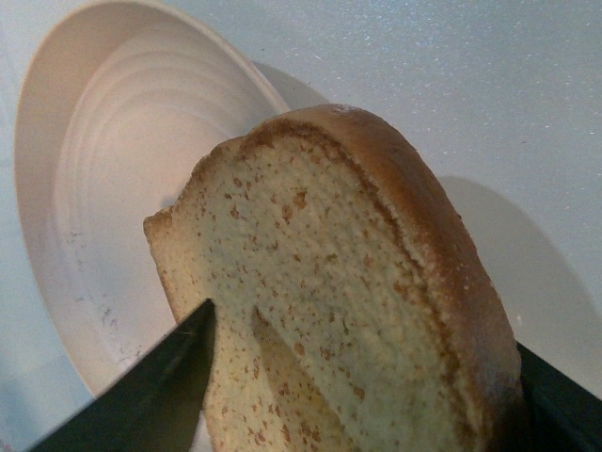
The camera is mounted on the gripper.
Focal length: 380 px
farther of pixel (485, 280) and pixel (163, 163) - Pixel (163, 163).
the bread at (339, 282) depth from viewpoint - 7.7 centimetres.
pixel (463, 390) range from camera - 6.0 centimetres.
